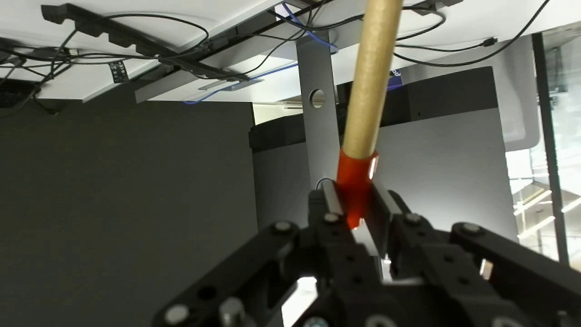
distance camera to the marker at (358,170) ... 15.2 cm
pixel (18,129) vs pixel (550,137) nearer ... pixel (18,129)
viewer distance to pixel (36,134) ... 94.3 cm
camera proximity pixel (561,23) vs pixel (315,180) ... pixel (315,180)
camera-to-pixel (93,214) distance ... 104.1 cm
